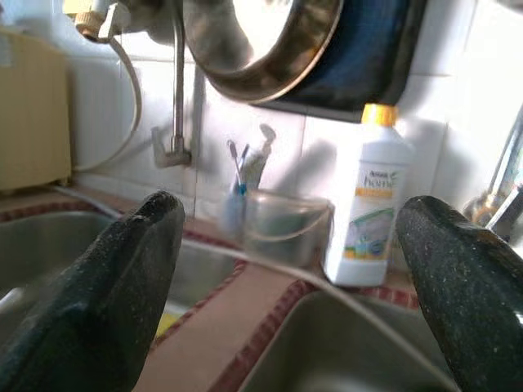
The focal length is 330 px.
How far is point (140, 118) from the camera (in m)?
0.58
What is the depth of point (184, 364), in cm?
27.2
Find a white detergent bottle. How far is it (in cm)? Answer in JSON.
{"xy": [358, 252], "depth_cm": 41.1}
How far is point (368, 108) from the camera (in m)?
0.41
